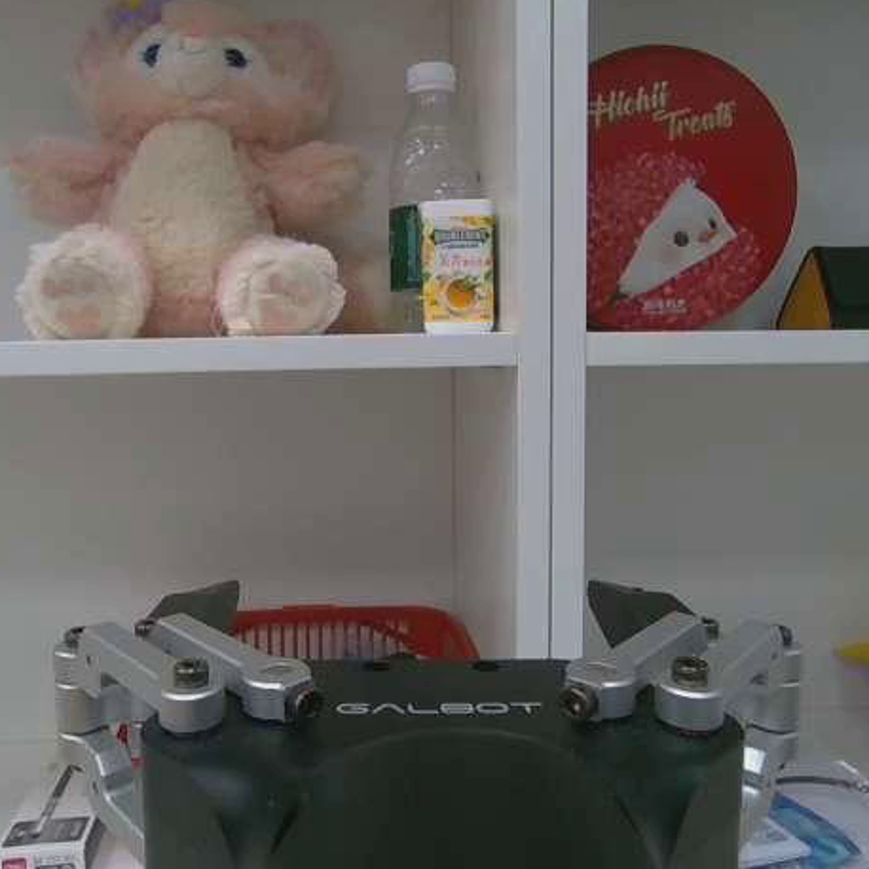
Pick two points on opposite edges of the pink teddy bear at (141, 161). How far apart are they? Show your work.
Actual size ≈ 23.6 cm
Endpoints: (10, 165), (357, 156)
Size in pixels = √((357 − 10)² + (165 − 156)²) = 347 px
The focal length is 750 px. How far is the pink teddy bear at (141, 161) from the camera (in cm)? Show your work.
Depth = focal length × actual size / size in pixels = 750 × 23.6 / 347 = 51.0 cm
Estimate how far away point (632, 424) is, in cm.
65.2
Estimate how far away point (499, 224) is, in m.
0.44
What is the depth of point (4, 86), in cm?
60.0
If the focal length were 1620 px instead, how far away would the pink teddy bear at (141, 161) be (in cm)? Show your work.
Depth = focal length × actual size / size in pixels = 1620 × 23.6 / 347 = 110.2 cm
